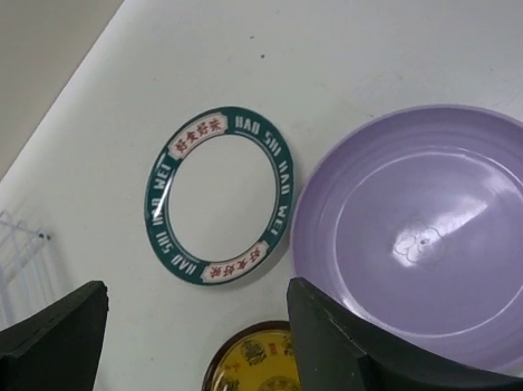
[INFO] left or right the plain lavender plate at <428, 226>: right
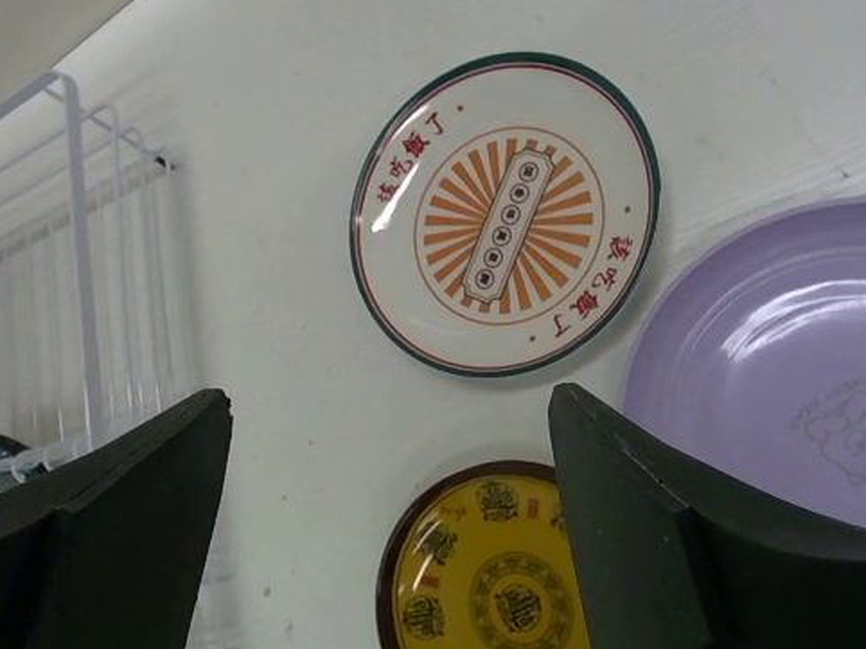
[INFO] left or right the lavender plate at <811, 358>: right
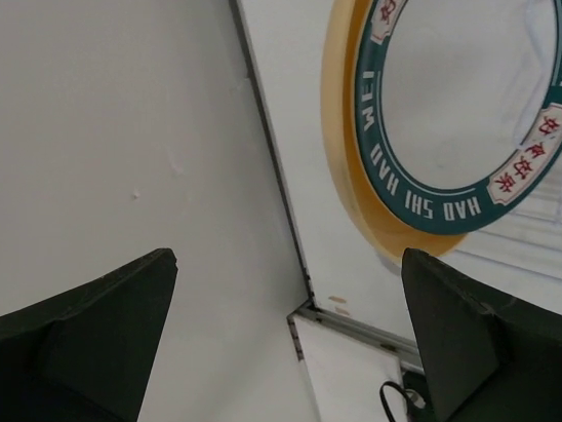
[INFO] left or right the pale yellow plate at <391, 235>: right
